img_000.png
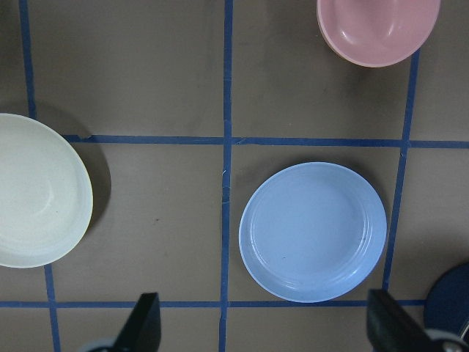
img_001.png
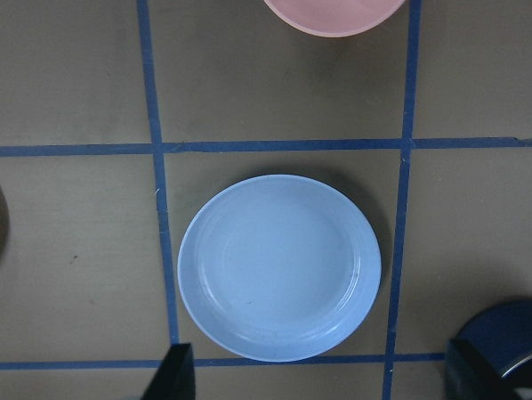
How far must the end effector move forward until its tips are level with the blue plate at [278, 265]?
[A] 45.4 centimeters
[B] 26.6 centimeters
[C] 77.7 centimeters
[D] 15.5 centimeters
[B]
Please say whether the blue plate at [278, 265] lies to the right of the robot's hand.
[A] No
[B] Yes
[A]
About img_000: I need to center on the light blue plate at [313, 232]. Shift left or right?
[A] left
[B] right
[B]
